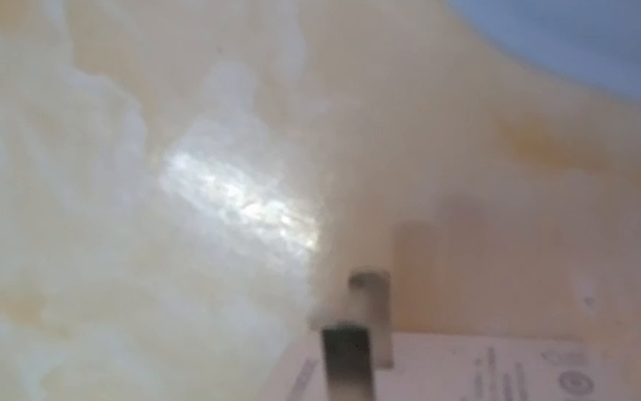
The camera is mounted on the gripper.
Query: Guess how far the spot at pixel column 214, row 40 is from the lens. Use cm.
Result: 7.9 centimetres
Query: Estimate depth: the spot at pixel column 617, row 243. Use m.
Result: 0.070 metres
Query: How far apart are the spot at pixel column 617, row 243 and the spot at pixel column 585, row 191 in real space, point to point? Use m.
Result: 0.010 metres
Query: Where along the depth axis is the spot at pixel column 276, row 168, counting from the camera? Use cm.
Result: 8.3 centimetres
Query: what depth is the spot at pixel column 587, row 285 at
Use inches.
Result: 2.9 inches
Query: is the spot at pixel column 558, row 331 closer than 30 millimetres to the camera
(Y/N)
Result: N
